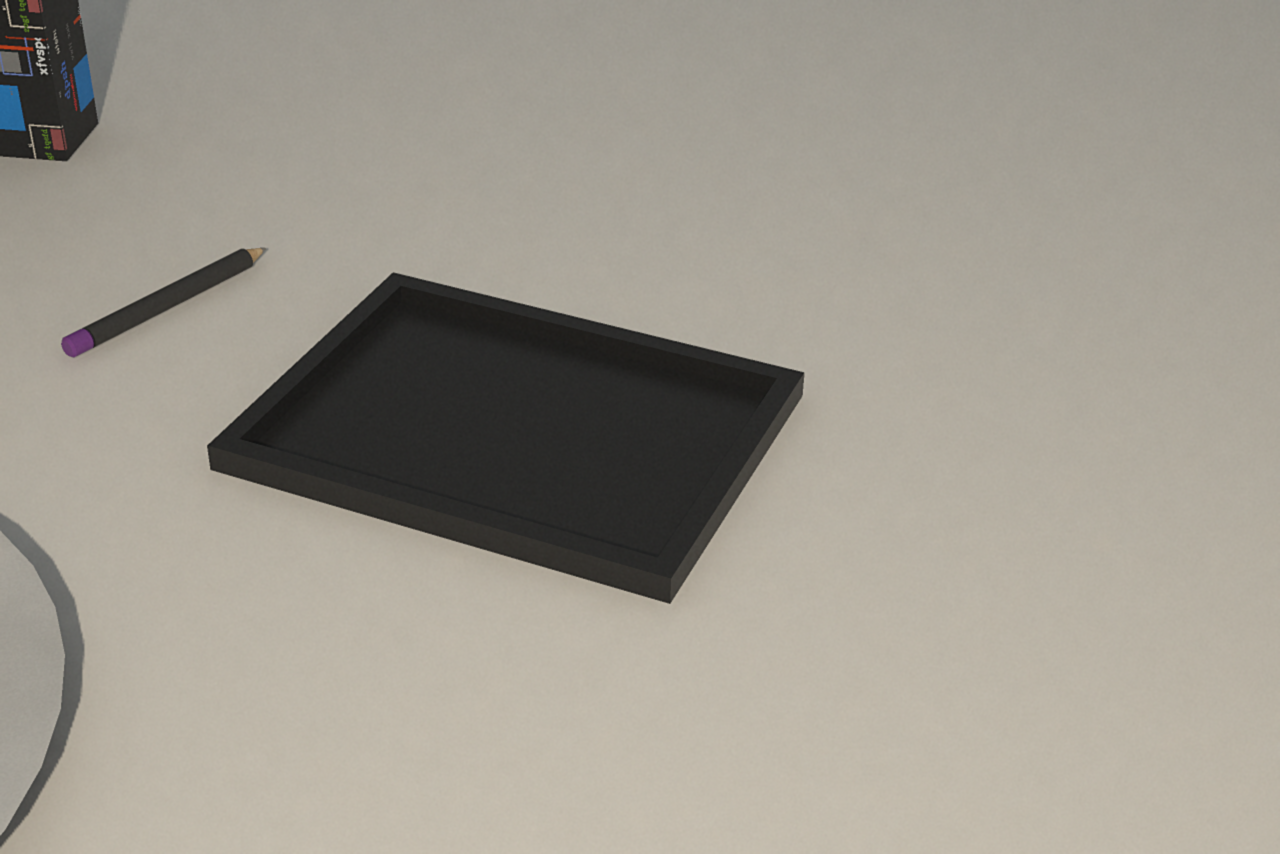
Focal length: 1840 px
Depth to pixel (x=742, y=663), please.
Answer:
around 544 mm
Which is closer to where the photo was taken from, the pen near (x=159, y=301) or pixel (x=600, y=810)?
Answer:
pixel (x=600, y=810)
How far is the tray near (x=517, y=432) from me, looking through this camera?
Answer:
around 633 mm
Please compare pixel (x=314, y=233) and pixel (x=214, y=468) and say which is nearer to the camera.
Answer:
pixel (x=214, y=468)
